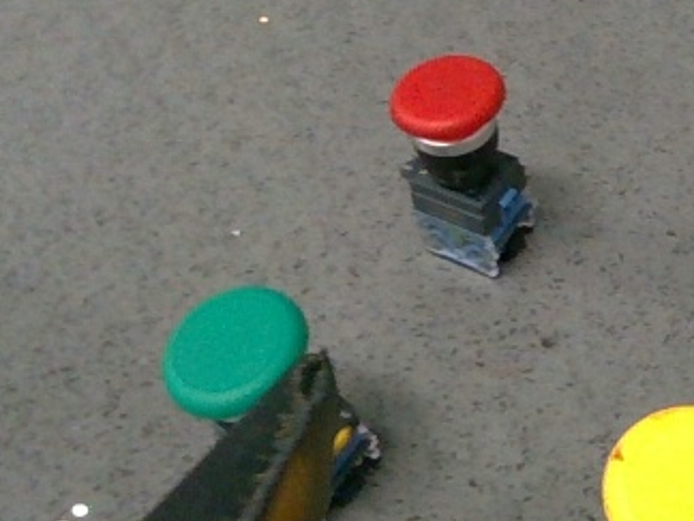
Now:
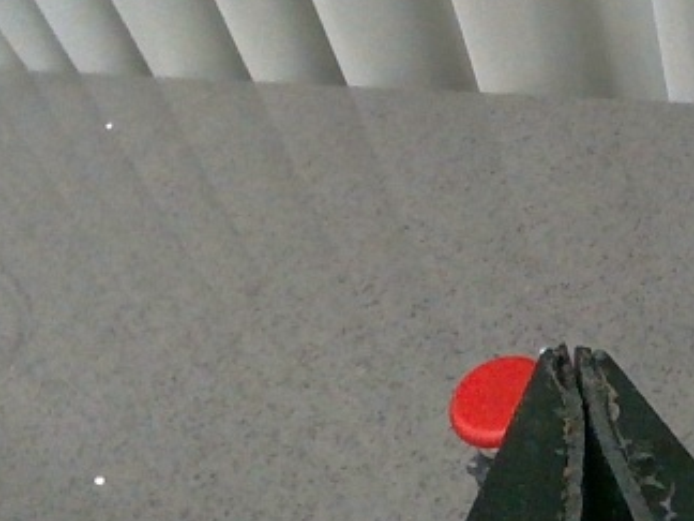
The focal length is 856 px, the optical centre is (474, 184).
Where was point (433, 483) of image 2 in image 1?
[361, 196]
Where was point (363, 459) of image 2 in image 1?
[289, 172]
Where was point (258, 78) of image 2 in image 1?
out of view
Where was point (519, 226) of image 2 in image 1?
out of view
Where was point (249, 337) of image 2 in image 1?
[170, 52]
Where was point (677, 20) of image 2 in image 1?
out of view
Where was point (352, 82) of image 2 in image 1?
out of view
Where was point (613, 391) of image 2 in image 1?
on the gripper
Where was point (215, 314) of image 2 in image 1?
[132, 27]
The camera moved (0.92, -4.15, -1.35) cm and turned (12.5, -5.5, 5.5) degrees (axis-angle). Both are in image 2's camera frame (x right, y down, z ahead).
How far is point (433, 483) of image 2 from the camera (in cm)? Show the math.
In image 1: (361, 196)
Lens distortion: small
Without the rotation = (361, 196) rotated by (-12.5, 5.5, -5.5) degrees = (453, 393)
Parallax in y = 393 - 483 = -90 px
Pixels from centre = 393 - 184 = 209 px
Depth = (focal length * move down - pixels from centre * move ahead) / parallax = (856 * (-4.15) - 209 * (-1.35)) / (-90) = (-3552.4 - (-282.15)) / (-90) = -3270.25 / (-90) = 36.3 cm
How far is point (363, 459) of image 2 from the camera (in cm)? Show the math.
In image 1: (289, 172)
Lens distortion: small
Without the rotation = (289, 172) rotated by (-12.5, 5.5, -5.5) degrees = (379, 374)
Parallax in y = 374 - 459 = -85 px
Pixels from centre = 374 - 184 = 190 px
Depth = (focal length * move down - pixels from centre * move ahead) / parallax = (856 * (-4.15) - 190 * (-1.35)) / (-85) = (-3552.4 - (-256.5)) / (-85) = -3295.9 / (-85) = 38.8 cm
